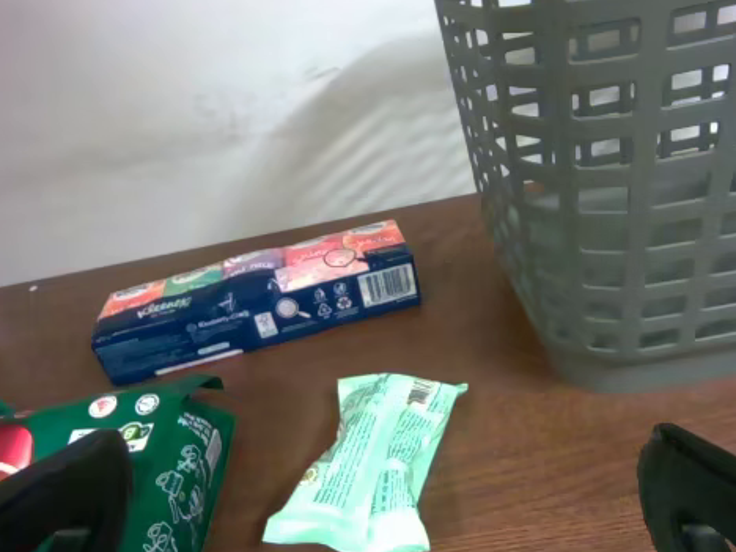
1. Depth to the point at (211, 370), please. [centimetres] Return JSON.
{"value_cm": 42.4}
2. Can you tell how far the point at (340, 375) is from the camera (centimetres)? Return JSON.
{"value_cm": 38.5}
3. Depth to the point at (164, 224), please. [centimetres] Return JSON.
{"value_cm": 64.1}
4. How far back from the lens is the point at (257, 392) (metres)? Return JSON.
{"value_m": 0.389}
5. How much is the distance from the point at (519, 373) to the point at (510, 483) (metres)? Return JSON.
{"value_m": 0.088}
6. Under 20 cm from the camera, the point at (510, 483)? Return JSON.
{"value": false}
